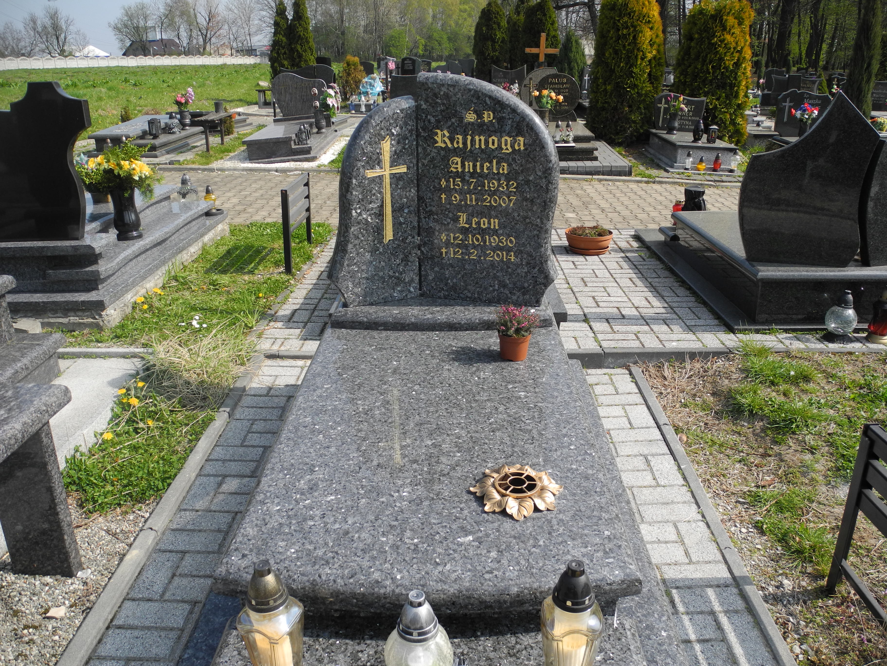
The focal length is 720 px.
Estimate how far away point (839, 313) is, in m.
3.43
